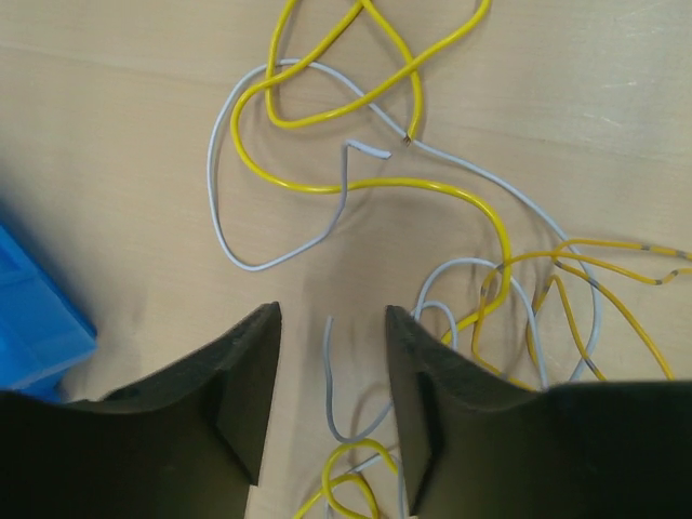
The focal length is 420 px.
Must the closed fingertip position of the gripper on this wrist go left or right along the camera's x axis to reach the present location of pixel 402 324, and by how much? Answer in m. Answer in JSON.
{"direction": "right", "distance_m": 0.021}

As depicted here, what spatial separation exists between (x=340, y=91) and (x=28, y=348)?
147 millimetres

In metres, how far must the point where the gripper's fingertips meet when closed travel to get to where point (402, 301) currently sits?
0.032

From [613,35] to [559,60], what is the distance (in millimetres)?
17

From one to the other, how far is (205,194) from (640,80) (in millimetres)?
165

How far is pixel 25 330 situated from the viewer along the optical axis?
153mm

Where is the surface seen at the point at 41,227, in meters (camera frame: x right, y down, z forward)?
(-0.149, -0.018, 0.202)

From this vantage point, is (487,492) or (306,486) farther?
(306,486)

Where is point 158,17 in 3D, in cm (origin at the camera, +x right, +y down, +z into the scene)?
(-7.9, -10.2, 17.3)

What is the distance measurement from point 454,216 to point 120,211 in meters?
0.147

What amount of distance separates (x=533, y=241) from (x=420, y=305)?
0.047m

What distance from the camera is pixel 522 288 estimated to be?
0.507ft

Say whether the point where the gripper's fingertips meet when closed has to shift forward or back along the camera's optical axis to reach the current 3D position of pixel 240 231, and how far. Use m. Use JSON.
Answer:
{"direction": "forward", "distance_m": 0.029}

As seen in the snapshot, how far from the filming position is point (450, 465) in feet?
0.201

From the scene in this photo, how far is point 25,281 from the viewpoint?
16.8 centimetres

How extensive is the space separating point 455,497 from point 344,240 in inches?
4.46

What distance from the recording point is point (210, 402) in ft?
0.256

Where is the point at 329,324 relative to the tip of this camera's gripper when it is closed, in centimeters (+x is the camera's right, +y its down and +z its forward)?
(-0.2, 0.8, 2.5)

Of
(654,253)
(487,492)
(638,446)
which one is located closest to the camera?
(638,446)

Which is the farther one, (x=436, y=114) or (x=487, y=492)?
(x=436, y=114)

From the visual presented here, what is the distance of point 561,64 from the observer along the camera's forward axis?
0.142m

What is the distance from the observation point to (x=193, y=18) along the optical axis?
0.556 feet

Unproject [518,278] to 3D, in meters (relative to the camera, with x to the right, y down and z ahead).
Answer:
(0.062, 0.005, 0.155)

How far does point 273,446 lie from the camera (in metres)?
0.189

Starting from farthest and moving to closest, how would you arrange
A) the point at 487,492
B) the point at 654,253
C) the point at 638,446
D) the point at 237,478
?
the point at 654,253 → the point at 237,478 → the point at 487,492 → the point at 638,446

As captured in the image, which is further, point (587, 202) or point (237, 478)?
point (587, 202)

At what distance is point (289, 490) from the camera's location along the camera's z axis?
0.624 ft
